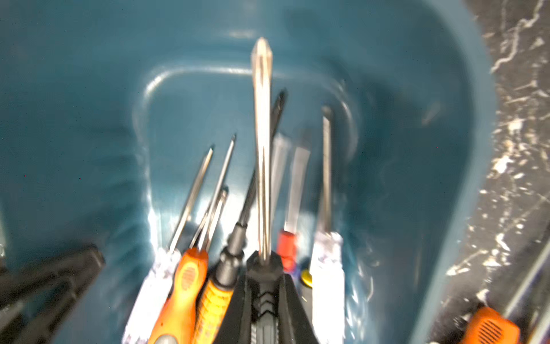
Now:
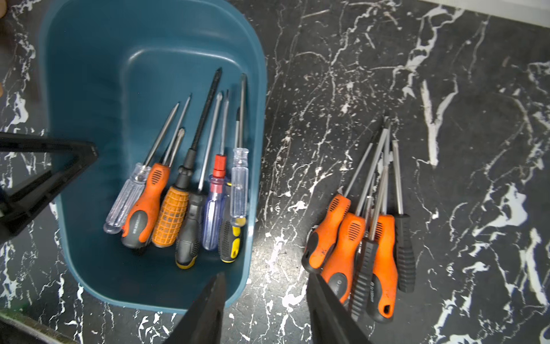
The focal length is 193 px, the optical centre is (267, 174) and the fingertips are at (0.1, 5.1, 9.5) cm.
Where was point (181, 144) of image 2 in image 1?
[223, 214]
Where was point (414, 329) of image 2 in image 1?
out of view
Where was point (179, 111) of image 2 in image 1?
[215, 162]
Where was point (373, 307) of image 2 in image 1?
out of view
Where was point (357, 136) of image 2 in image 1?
[523, 212]
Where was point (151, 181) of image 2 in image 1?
[181, 284]
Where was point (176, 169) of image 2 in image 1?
[217, 253]
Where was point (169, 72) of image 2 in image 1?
[207, 101]
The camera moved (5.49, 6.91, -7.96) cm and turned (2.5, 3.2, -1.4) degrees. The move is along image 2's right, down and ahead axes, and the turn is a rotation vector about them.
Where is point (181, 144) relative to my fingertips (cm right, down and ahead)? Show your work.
Match in image 1: (223, 214)
Lens distortion: small
With the camera's turn undone = (223, 214) rotated by (-2.5, -3.2, 1.4) degrees = (210, 222)
Disparity in y = 222 − 144 = 78 px
Pixels from centre = 222 − 174 = 48 px
Depth = (focal length × move down − pixels from centre × move ahead) / disparity = (193 × 6.91 − 48 × (-7.96)) / 78 = (1333.63 − (-382.08)) / 78 = 1715.71 / 78 = 22.0 cm
Right of the camera ≈ -9.8 cm
Down from the camera ≈ -3.2 cm
Offset = (right, down, depth) − fingertips = (-9.8, -3.2, 22.0) − (0.1, 5.1, 9.5) = (-9.9, -8.3, 12.5) cm
Would closing now pinch that exact spot? no
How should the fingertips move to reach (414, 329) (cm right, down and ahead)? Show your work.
Match in image 1: out of view, so can't triangulate
Depth ≈ 21.3 cm
Right of the camera ≈ 16.2 cm
Down from the camera ≈ 16.0 cm
Offset = (right, down, depth) − fingertips = (16.2, 16.0, 21.3) − (0.1, 5.1, 9.5) = (16.1, 10.9, 11.8) cm
Would closing now pinch that exact spot? no
